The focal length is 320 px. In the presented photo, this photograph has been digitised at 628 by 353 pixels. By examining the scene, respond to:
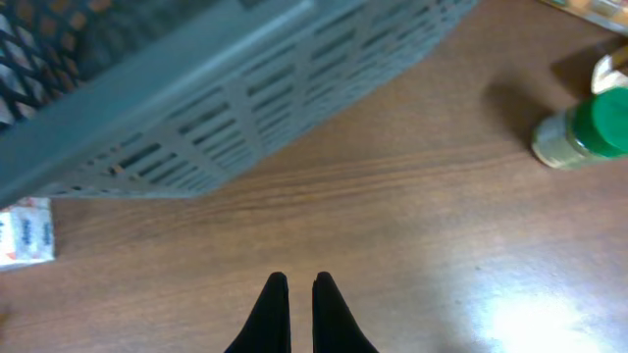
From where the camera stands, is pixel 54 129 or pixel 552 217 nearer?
pixel 54 129

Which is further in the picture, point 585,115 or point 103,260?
point 103,260

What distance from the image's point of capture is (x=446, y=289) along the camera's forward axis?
1.130 feet

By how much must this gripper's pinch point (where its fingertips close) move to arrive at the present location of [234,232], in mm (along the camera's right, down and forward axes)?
(-87, 26, 250)

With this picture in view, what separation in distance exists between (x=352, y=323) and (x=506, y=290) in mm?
362

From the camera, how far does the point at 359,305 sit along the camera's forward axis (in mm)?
337

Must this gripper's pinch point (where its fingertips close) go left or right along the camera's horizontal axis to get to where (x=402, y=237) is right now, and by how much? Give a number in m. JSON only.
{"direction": "right", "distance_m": 0.098}

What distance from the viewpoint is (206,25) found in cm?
8.2

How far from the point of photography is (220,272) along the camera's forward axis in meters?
0.34

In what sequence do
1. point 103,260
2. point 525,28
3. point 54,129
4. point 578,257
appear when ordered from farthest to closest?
point 525,28 → point 578,257 → point 103,260 → point 54,129

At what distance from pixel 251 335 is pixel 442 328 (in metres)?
0.34

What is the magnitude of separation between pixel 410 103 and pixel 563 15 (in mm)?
251

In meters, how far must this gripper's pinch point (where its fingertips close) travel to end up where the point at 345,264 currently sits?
0.26

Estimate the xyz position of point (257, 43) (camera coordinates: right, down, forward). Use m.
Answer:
(-0.015, -0.036, 0.085)

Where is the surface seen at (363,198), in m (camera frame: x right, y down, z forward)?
(0.055, 0.024, 0.359)

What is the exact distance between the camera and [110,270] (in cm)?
33.2

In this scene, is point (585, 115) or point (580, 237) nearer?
point (585, 115)

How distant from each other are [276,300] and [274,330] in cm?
1.0

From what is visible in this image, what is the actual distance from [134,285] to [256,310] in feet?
1.07

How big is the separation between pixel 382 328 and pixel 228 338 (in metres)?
0.16

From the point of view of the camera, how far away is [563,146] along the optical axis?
333mm

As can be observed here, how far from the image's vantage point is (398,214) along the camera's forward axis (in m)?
0.36

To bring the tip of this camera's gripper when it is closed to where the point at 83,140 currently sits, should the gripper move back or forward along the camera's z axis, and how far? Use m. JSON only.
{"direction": "back", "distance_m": 0.019}

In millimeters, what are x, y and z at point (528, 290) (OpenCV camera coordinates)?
(236, 125, 348)

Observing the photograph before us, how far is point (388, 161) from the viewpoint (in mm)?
369

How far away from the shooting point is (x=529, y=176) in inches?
14.69

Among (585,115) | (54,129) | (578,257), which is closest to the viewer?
(54,129)
